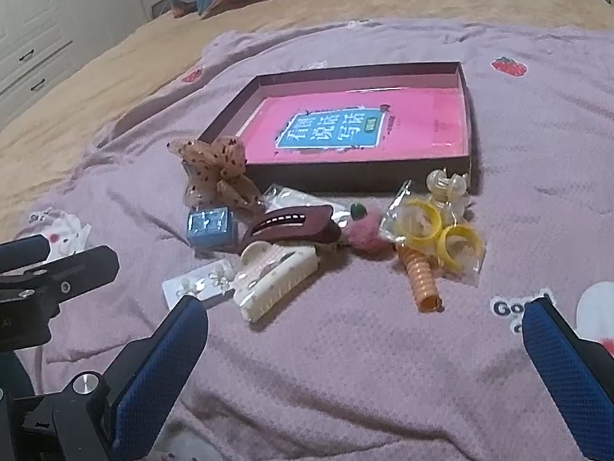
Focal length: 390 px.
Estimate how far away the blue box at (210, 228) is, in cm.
35.4
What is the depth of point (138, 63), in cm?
96.7
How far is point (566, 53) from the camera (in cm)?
56.5
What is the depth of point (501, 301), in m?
0.255
